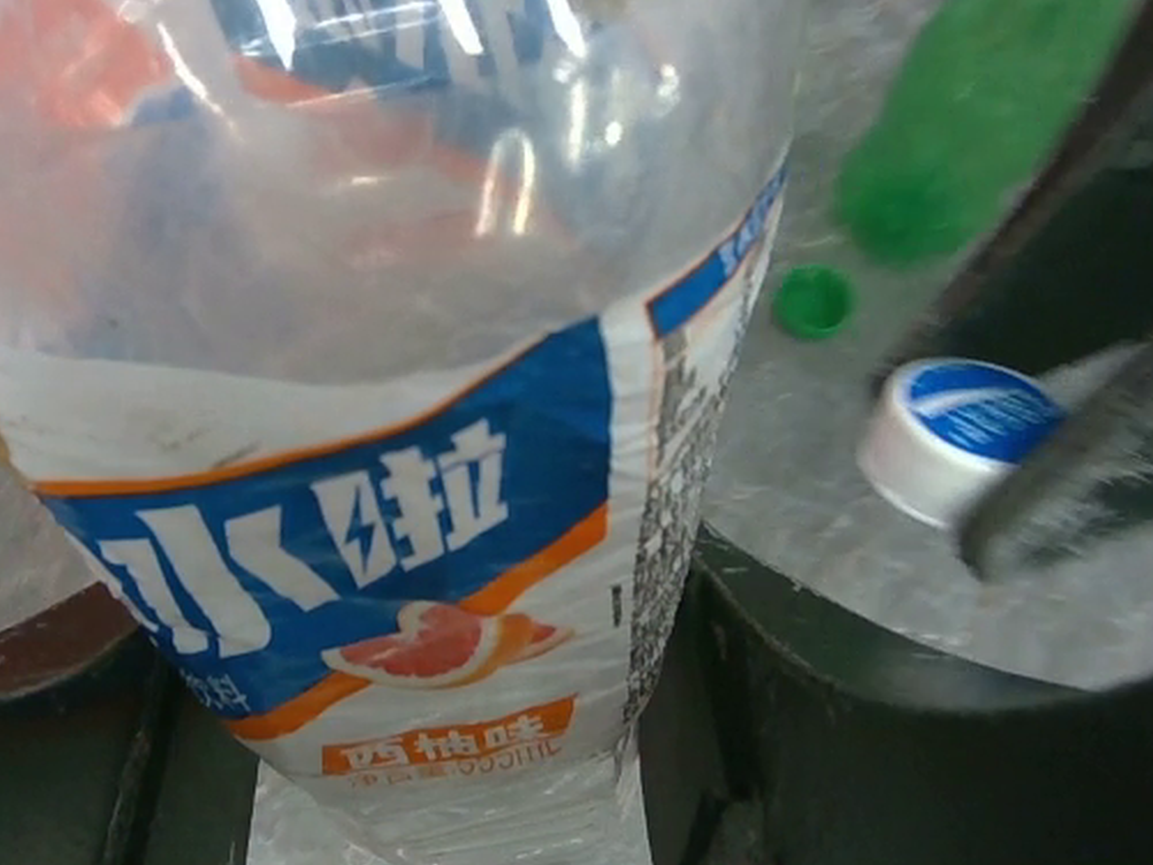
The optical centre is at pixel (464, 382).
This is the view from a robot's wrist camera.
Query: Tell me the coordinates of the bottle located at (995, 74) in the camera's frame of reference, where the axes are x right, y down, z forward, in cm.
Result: [16.8, -9.7, 28.3]
